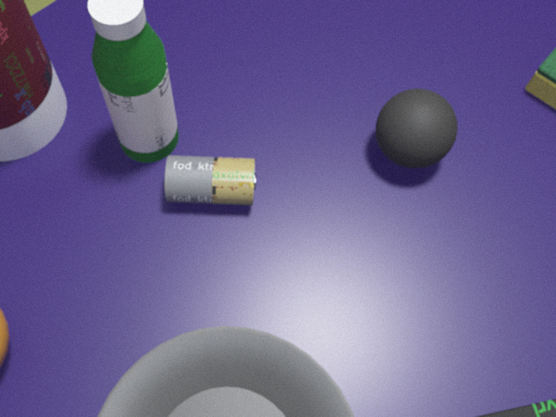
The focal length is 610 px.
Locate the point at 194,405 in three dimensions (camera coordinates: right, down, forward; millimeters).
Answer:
(-52, 122, 378)

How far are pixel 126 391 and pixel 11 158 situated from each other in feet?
0.647

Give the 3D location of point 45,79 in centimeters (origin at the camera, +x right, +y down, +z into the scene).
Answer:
(-16.1, -9.0, 41.8)

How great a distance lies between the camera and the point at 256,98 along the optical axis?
48.1 centimetres

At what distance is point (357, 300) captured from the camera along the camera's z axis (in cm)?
41.7

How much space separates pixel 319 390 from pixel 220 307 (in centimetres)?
8.5

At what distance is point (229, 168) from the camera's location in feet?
1.366

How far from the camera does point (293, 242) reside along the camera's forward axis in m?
0.432

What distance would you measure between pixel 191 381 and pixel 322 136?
0.206 metres

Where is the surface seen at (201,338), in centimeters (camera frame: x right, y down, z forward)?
(-4.8, 8.2, 38.3)

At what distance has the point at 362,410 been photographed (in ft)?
1.270

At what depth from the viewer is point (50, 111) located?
0.436 m

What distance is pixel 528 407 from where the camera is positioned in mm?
357

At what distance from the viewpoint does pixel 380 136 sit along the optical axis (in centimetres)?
43.6

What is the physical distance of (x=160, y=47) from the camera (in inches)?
14.50
